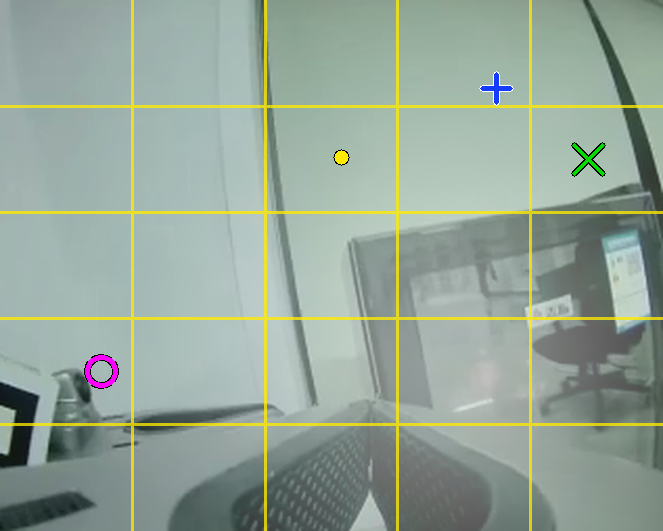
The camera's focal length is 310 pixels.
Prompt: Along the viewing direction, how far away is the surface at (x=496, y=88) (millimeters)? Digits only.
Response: 1098

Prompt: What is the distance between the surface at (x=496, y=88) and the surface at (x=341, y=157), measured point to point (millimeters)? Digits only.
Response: 752

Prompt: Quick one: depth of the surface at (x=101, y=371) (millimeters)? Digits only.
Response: 831

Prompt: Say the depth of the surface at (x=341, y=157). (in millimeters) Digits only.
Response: 1048

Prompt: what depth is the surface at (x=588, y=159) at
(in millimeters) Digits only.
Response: 1102

